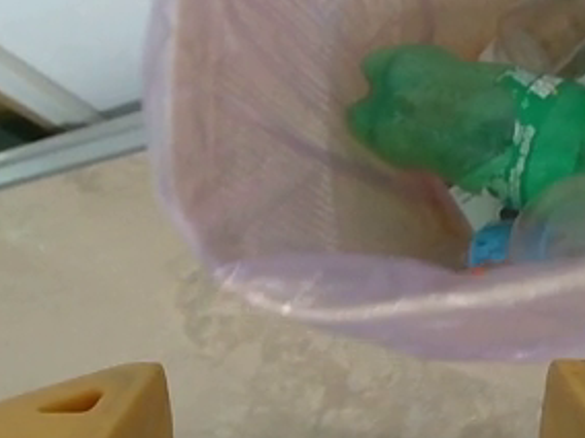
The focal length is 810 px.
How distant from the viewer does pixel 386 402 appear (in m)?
0.535

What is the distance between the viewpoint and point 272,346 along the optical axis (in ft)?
1.959

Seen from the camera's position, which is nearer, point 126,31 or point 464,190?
point 464,190

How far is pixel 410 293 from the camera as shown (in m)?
0.210

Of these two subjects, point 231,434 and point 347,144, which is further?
point 231,434

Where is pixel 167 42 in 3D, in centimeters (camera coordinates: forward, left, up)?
(29.4, 4.5, 6.5)

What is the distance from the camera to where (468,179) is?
36.6 cm

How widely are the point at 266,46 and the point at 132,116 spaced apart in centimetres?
48.1

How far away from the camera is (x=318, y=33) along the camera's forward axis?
36.6 centimetres

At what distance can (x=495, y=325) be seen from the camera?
221 millimetres

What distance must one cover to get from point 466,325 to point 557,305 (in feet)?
0.089

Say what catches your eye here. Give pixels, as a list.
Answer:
- pink-lined mesh bin (314, 31)

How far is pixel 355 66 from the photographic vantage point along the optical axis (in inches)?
15.35

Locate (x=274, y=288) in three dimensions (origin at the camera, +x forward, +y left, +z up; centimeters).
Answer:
(23.2, 0.5, -1.9)

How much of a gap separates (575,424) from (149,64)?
0.244 metres

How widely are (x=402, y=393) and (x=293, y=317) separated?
321 mm

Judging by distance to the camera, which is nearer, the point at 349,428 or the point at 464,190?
the point at 464,190

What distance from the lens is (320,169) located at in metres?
0.349
